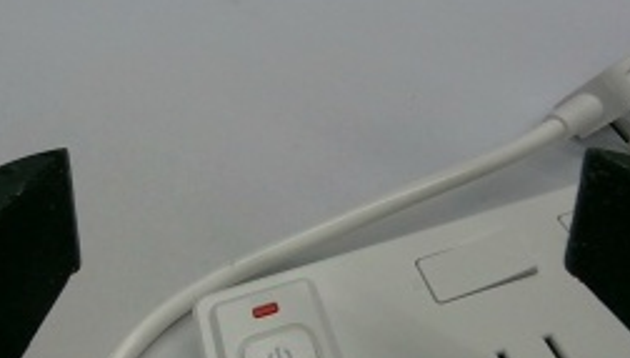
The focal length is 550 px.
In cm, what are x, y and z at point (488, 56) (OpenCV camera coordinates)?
(7.7, -5.5, 24.4)

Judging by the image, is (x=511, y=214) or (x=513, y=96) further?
(x=513, y=96)

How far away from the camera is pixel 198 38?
0.865ft

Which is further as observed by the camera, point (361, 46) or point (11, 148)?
point (361, 46)

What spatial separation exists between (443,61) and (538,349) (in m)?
0.14

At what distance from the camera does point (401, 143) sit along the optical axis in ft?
0.70

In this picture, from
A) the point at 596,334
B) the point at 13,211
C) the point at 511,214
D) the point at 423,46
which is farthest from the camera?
the point at 423,46

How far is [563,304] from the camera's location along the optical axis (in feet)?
0.47

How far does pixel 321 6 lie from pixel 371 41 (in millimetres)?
40

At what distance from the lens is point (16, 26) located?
0.921 ft

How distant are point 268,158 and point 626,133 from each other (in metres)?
0.13

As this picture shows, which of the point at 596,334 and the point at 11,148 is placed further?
the point at 11,148

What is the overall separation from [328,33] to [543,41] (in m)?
0.10

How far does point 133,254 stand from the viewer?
18.6 centimetres

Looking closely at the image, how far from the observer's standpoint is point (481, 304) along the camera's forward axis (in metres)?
0.14

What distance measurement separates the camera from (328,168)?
20.7 cm

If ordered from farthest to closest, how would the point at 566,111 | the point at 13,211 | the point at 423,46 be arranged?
the point at 423,46
the point at 566,111
the point at 13,211

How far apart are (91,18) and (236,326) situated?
21.3 centimetres

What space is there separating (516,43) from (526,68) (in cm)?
1.8

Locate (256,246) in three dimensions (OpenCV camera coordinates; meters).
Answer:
(-0.020, 0.023, 0.187)

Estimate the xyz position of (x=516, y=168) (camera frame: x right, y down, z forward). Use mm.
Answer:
(72, -4, 204)

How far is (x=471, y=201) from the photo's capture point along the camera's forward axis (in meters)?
0.20

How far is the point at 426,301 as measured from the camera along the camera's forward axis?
0.15 m
